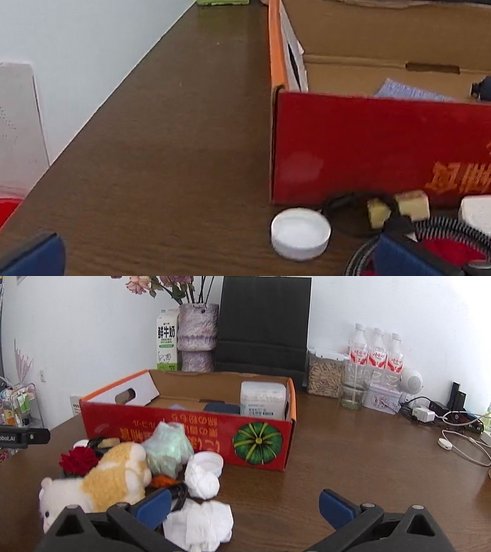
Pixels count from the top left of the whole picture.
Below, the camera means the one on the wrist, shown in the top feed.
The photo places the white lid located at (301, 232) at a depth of 235 mm.
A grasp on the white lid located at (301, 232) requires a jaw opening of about 30 mm.
